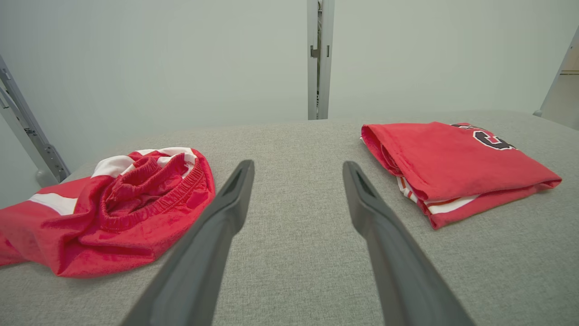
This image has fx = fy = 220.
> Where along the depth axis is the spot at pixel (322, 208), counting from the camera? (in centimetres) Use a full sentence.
The spot at pixel (322, 208) appears at a camera distance of 26.3 cm.
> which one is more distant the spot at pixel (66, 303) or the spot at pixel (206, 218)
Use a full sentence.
Out of the spot at pixel (66, 303) and the spot at pixel (206, 218), the one further from the camera is the spot at pixel (66, 303).
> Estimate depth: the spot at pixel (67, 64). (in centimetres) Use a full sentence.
Looking through the camera, the spot at pixel (67, 64) is about 66.7 cm away.
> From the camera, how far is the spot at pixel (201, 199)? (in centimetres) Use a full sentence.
In camera coordinates, the spot at pixel (201, 199) has a depth of 26.2 cm.
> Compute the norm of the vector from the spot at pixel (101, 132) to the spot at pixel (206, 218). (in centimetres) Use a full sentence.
distance from the spot at pixel (101, 132) to the spot at pixel (206, 218) is roughly 98.8 cm
